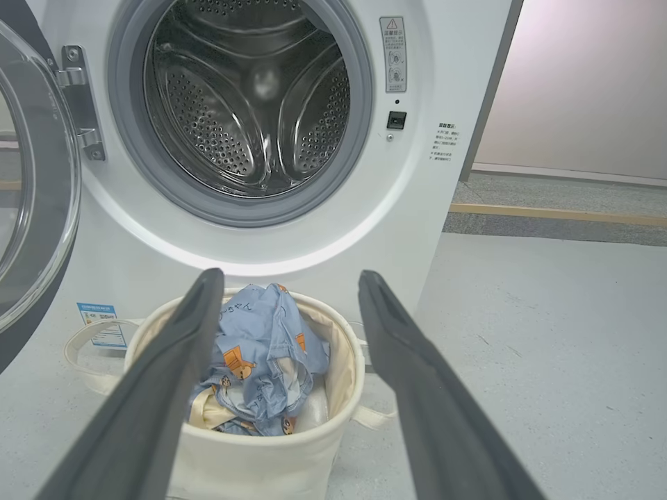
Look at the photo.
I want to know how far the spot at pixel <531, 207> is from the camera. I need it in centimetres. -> 126.9 centimetres, roughly.
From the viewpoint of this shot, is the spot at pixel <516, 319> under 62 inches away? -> Yes
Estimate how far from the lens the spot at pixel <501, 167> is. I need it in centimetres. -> Its depth is about 150.1 centimetres.
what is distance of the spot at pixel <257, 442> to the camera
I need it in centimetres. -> The camera is 34.7 centimetres from the spot at pixel <257, 442>.
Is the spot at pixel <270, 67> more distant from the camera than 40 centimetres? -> Yes
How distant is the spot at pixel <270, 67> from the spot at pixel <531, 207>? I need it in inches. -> Around 40.8 inches, point to point.
